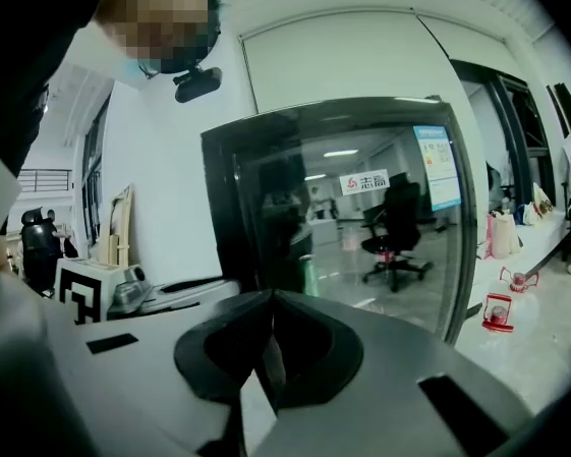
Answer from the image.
The range from the camera to the spot at <197, 110> is 830 mm.
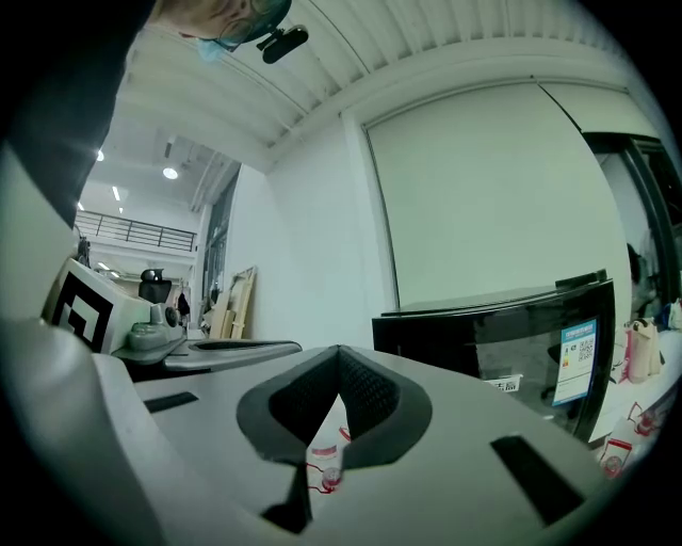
The range from the camera to the spot at <224, 335> is 1390 mm.
